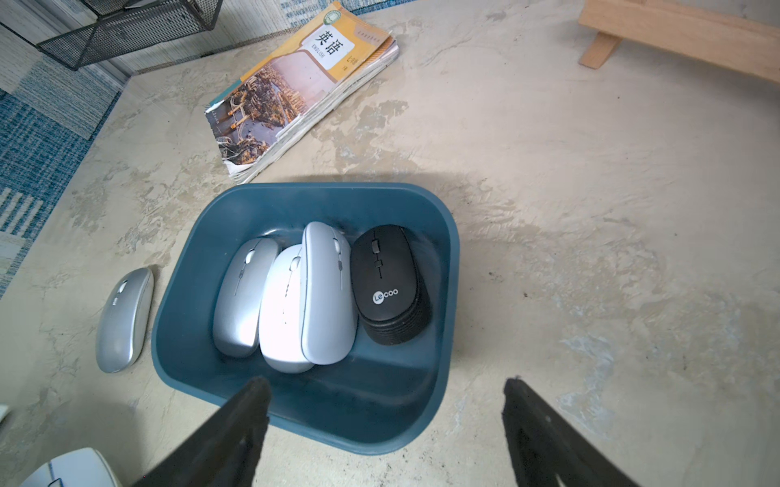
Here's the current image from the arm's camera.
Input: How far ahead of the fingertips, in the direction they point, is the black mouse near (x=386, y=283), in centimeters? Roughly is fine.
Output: 12 centimeters forward.
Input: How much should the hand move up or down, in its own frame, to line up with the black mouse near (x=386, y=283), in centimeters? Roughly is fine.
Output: 4 centimeters down.
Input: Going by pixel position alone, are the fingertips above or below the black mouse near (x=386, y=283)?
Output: Below.
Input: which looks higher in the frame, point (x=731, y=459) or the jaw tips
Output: The jaw tips.
